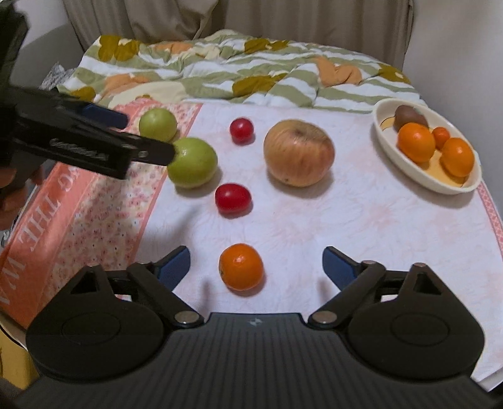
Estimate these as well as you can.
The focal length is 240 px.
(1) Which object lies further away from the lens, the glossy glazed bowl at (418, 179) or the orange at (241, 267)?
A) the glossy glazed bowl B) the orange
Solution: A)
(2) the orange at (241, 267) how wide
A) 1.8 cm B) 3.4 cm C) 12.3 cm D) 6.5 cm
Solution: B)
